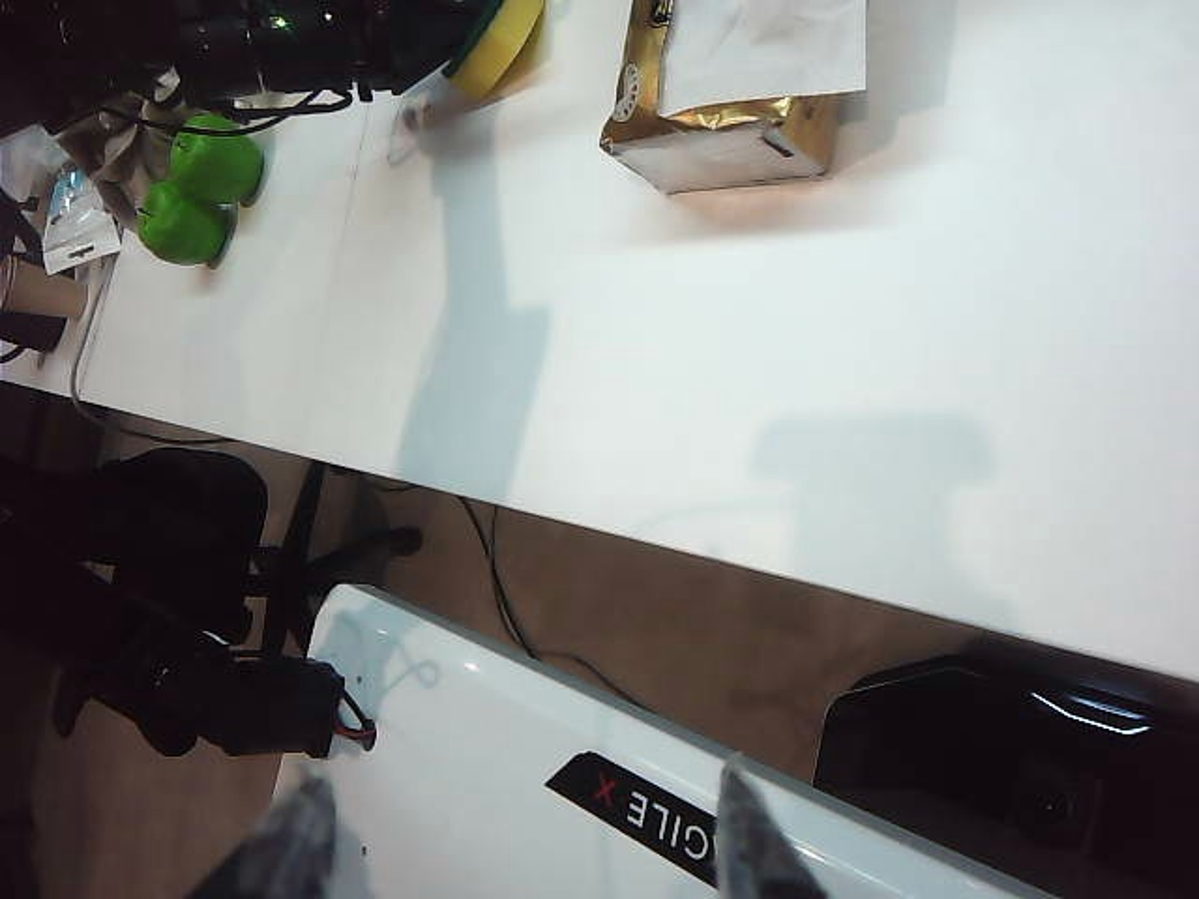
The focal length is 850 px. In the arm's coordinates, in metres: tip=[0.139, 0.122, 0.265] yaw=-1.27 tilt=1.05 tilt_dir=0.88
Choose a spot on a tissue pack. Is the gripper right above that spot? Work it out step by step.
Tissue pack: at (776, 139)
Spot straight below the gripper: (1135, 726)
Gap right in the picture ≈ -0.091 m
Gap up in the picture ≈ 0.227 m
Picture right, in the arm's axes = (cos(yaw), sin(yaw)) = (cos(-1.27), sin(-1.27)) = (0.296, -0.955)
Picture up, in the arm's axes = (-sin(yaw), cos(yaw)) = (0.955, 0.296)
Move = gap right * picture right + gap up * picture up = -0.091 * (0.296, -0.955) + 0.227 * (0.955, 0.296) = (0.190, 0.154) m
New position = tip + move = (0.139, 0.122) + (0.190, 0.154) = (0.329, 0.276) m
Distance to move = sqrt(0.190^2 + 0.154^2) = 0.245 m
Lined up (within 0.02 m)? 0.245 >= 0.02, so no
